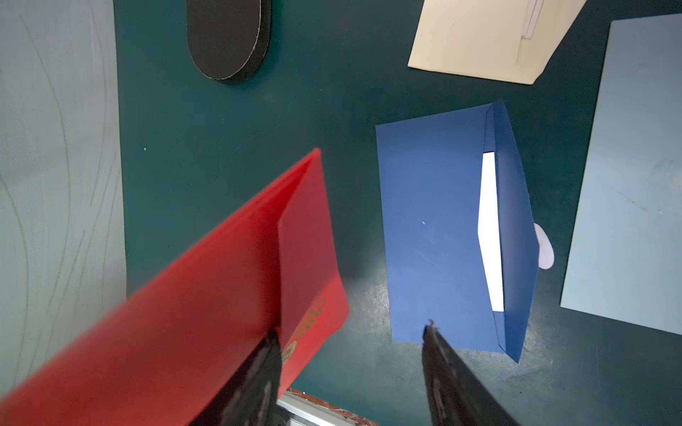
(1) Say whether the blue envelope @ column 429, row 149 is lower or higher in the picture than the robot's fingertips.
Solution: higher
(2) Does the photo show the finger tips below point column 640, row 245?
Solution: yes
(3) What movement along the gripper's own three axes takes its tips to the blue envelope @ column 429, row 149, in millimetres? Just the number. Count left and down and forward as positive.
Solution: -81, -31, +173
